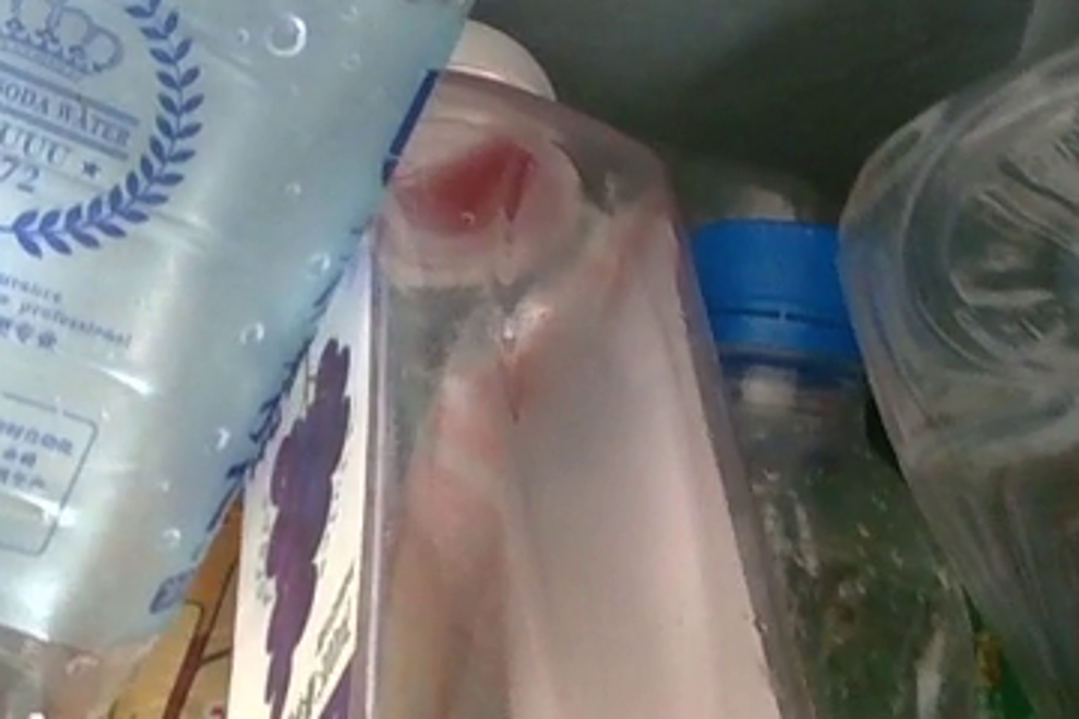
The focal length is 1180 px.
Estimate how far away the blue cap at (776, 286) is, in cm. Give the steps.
Actual size ≈ 1.8 cm
Endpoints: (776, 223), (776, 358)
Size in pixels = 358 - 223 = 135 px
Depth = focal length × actual size / size in pixels = 1180 × 1.8 / 135 = 15.7 cm
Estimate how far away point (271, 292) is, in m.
0.115
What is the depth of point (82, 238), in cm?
10.4
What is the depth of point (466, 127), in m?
0.142
